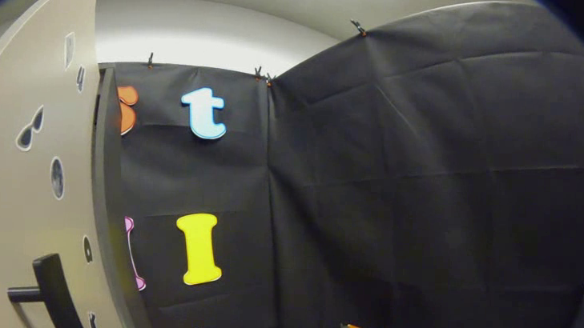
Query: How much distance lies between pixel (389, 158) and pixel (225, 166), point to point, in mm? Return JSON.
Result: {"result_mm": 792}
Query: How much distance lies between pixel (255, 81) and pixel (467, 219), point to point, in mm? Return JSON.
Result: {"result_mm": 1456}
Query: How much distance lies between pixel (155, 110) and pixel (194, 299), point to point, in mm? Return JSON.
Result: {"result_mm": 1055}
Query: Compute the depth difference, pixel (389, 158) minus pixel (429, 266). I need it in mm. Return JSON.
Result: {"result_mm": 201}
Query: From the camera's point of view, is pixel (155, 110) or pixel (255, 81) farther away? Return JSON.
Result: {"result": "pixel (255, 81)"}
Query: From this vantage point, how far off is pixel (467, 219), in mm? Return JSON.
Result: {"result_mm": 623}
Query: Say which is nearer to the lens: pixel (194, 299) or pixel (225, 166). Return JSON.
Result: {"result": "pixel (194, 299)"}
